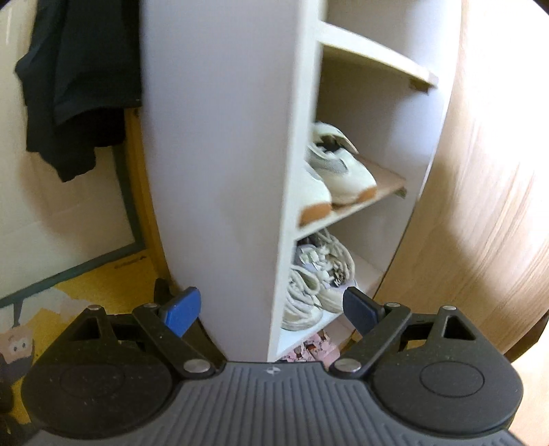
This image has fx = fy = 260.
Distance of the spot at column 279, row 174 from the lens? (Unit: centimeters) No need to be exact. 15 cm
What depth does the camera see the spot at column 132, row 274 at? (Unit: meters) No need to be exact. 0.78 m
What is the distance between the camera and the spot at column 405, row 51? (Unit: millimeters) 268 mm
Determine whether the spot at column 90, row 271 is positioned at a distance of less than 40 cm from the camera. no
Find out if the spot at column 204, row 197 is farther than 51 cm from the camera no
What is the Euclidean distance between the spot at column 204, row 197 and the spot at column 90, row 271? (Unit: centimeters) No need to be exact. 79 cm
